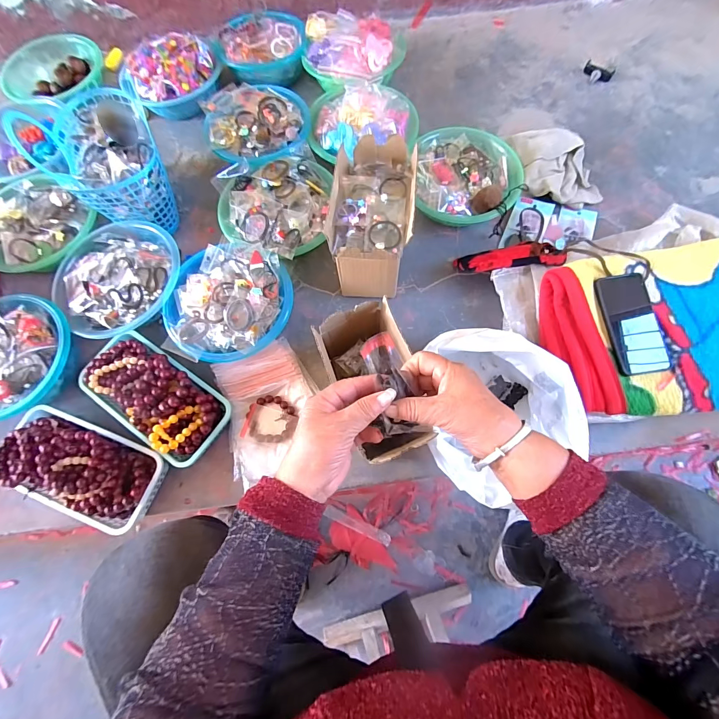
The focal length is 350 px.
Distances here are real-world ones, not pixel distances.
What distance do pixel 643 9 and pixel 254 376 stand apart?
1494 mm

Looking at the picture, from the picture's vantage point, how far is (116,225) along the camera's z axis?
2.225ft

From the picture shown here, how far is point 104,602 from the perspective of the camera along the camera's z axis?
29.2cm

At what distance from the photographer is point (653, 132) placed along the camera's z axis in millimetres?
824

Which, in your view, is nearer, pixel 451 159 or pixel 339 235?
pixel 339 235

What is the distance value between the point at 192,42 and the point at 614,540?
1174 mm

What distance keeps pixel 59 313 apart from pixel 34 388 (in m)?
0.135

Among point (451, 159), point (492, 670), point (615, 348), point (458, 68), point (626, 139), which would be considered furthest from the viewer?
point (458, 68)

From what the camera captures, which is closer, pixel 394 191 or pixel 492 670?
pixel 492 670

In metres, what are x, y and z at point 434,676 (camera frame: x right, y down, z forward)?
(0.053, 0.223, 0.245)

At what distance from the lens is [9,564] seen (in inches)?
29.41

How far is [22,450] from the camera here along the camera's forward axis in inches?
20.96

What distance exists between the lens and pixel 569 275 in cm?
57.2

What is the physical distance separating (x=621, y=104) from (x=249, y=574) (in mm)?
1234

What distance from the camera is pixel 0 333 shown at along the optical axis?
1.925 ft

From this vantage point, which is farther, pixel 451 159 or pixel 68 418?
pixel 451 159

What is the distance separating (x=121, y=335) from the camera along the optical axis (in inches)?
24.46

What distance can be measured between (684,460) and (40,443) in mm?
1222

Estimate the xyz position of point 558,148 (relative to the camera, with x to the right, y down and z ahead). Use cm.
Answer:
(42.2, -44.8, 73.9)

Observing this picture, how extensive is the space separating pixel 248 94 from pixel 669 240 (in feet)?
2.925

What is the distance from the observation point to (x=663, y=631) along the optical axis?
0.811 ft

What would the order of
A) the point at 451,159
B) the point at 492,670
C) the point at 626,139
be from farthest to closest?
the point at 626,139
the point at 451,159
the point at 492,670

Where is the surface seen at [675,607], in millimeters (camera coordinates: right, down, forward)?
(219, 172, 241)
